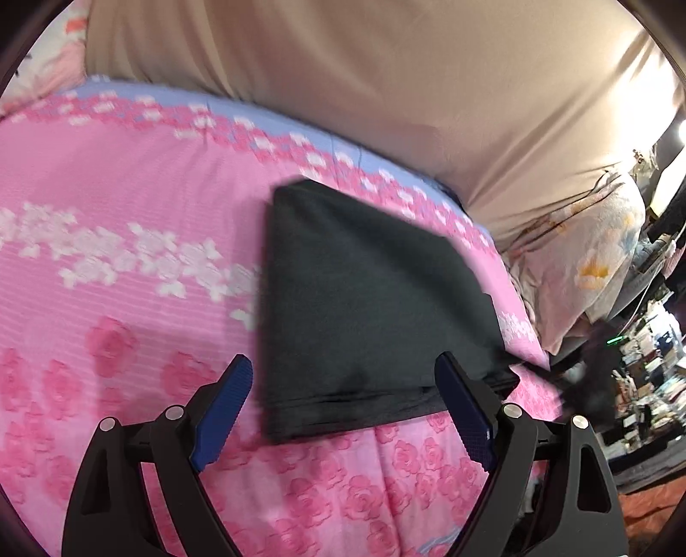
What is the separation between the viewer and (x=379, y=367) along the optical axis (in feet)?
0.603

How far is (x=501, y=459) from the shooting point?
4.9 centimetres

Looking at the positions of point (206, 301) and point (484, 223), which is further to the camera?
point (484, 223)

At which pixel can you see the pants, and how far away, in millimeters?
(365,309), 204 millimeters

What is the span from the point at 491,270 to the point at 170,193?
2.048ft

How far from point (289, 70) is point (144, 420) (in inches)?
19.40

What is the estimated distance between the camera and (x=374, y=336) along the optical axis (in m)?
0.195

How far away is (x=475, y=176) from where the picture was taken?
1.865 feet

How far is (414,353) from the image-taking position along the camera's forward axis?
0.677 feet

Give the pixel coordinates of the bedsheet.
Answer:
(107,206)

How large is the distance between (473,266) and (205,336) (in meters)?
0.498

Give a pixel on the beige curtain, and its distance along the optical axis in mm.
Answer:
(386, 86), 353 mm

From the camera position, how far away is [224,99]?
37.4cm

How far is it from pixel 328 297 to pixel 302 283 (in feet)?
0.075

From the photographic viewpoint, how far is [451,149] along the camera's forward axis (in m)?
0.501

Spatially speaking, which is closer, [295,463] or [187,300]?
[295,463]

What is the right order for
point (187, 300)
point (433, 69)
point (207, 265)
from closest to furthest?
point (187, 300), point (207, 265), point (433, 69)

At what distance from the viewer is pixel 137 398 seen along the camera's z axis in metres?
0.109

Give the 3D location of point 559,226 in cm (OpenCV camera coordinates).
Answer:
(63.5, -18.1, 57.5)

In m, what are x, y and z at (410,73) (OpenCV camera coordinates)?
(0.111, -0.358, 0.325)
